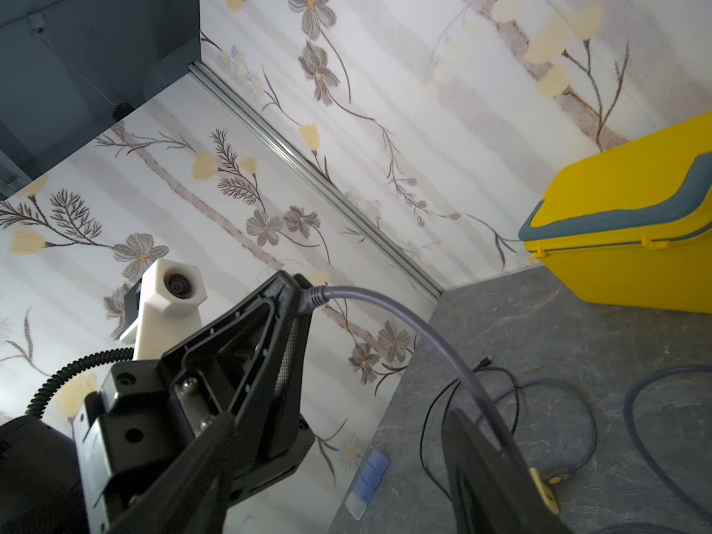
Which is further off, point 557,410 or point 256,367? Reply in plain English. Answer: Given point 557,410 and point 256,367, the farther one from the lens is point 557,410.
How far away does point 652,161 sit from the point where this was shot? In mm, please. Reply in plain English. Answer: The estimated depth of point 652,161 from the camera is 364 millimetres.
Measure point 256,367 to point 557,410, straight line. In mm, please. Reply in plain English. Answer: The direct distance between point 256,367 and point 557,410 works out to 461 millimetres.
